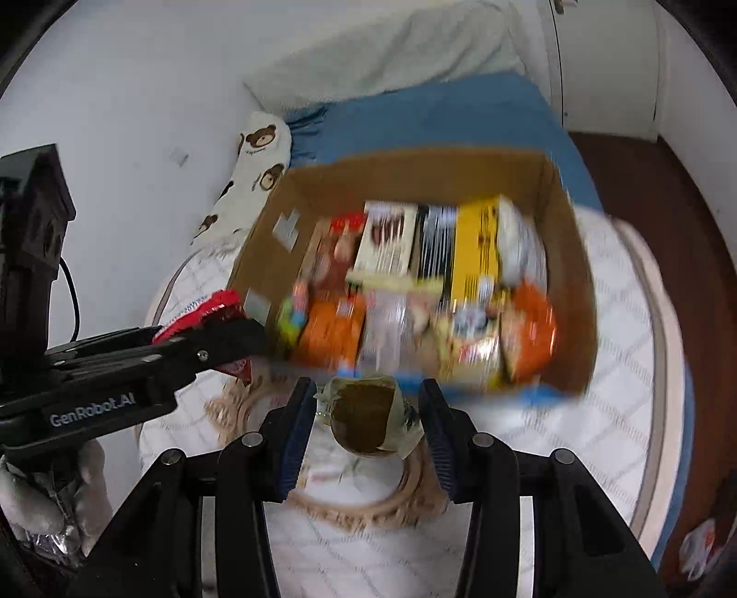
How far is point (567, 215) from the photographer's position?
0.195 m

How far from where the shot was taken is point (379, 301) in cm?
26.5

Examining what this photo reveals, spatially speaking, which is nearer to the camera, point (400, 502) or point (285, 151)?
point (400, 502)

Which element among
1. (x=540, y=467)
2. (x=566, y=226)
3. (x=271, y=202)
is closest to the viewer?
(x=540, y=467)

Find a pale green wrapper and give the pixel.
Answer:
(363, 414)

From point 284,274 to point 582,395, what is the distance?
1.107 feet

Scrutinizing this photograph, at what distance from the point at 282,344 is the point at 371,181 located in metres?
0.214

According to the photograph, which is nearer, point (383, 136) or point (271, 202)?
point (271, 202)

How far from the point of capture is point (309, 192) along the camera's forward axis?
356mm

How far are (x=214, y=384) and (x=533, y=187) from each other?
47.9cm

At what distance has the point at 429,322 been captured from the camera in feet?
0.877

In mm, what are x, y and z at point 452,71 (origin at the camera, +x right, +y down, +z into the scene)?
(402, -1115, 945)

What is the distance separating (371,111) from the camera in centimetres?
106.5

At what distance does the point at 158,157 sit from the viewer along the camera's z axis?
802mm

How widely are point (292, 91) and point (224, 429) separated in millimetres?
1574

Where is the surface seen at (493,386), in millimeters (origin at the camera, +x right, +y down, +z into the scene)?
(103, 63, 212)

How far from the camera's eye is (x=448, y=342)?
0.797 feet

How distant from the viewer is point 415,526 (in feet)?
0.749
